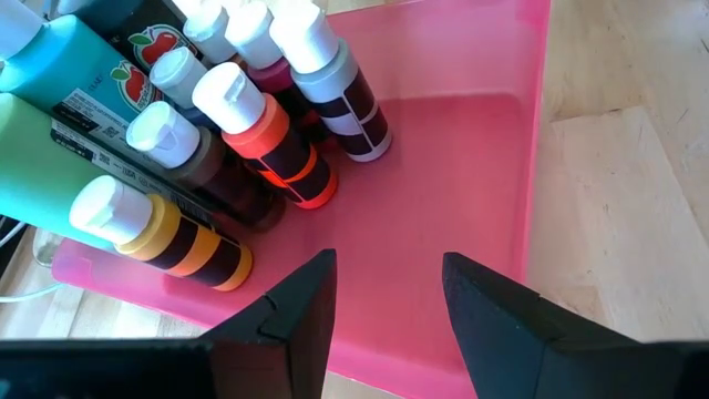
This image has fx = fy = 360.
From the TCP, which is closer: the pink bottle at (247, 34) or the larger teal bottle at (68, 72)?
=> pink bottle
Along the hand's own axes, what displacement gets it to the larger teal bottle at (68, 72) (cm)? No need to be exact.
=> 14 to the left; 6 up; 8 forward
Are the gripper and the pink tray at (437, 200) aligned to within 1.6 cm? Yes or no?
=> No.
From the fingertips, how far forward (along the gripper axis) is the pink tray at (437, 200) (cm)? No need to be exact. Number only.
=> 10
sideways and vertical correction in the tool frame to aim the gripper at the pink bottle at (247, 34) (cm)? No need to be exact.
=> 6 to the left; 7 up
